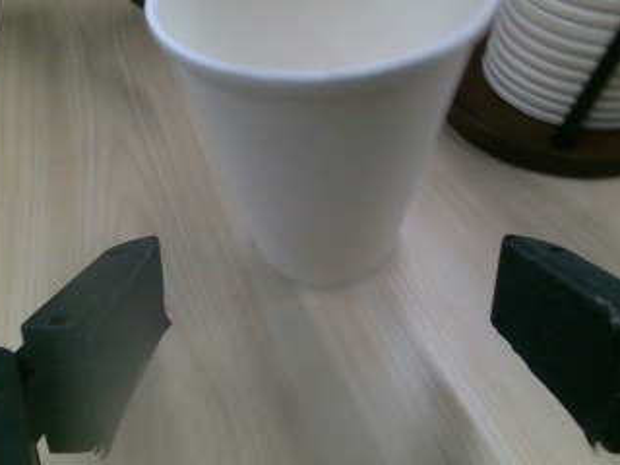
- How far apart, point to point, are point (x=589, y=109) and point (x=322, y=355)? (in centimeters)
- 12.5 cm
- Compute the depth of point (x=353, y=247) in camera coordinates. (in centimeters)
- 12.9 cm
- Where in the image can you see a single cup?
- (x=320, y=146)
